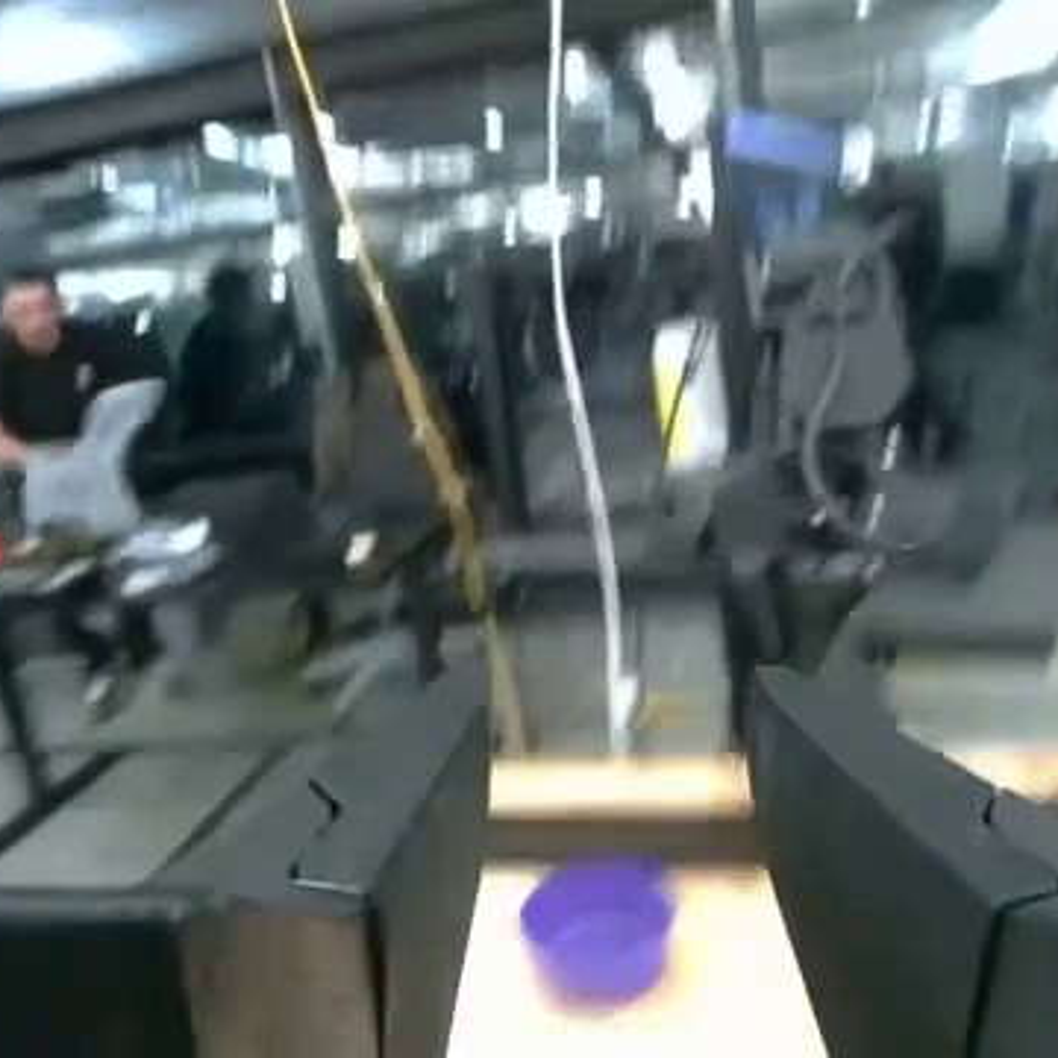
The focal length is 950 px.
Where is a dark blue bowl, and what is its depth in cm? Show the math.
Pixel: (598, 927)
Edge pixels: (521, 933), (671, 933)
Size in pixels = 671 - 521 = 150 px
True size ≈ 11.4 cm
Distance from the camera = focal length · true size / size in pixels = 950 · 11.4 / 150 = 72.2 cm
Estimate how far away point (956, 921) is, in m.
0.063
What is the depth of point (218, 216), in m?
3.443
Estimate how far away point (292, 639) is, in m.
3.502
